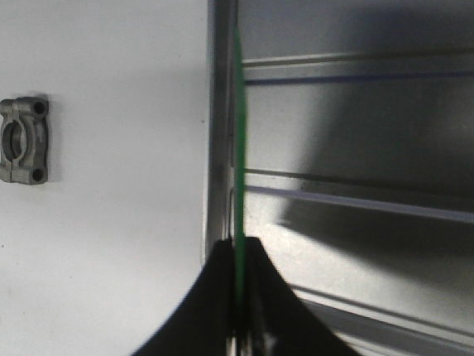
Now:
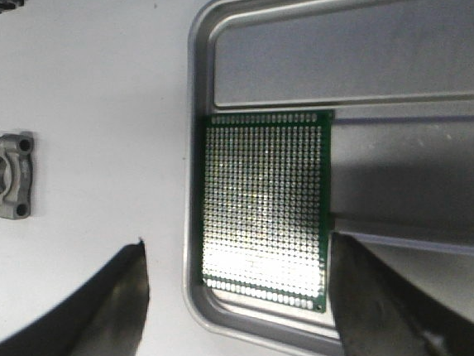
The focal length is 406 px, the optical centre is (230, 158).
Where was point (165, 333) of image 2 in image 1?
hidden
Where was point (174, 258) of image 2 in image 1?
[193, 227]
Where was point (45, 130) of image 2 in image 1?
[59, 92]
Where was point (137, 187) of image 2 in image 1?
[154, 152]
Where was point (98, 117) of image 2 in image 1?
[112, 77]
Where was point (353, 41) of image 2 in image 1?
out of view
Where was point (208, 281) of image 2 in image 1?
hidden
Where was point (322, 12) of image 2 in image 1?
out of view
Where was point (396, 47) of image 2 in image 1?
out of view
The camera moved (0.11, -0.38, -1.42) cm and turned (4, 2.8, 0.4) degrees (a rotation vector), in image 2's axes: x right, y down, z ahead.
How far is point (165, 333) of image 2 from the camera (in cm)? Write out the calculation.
In image 1: hidden, so can't triangulate
Depth ≈ 20.4 cm
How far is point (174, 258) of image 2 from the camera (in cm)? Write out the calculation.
In image 1: (193, 227)
Lens distortion: small
With the camera's turn undone = (193, 227) rotated by (-4, -2.8, -0.4) degrees = (173, 257)
Parallax in x = 173 - 174 = -1 px, too small to triangulate
Depth ≈ 20.2 cm
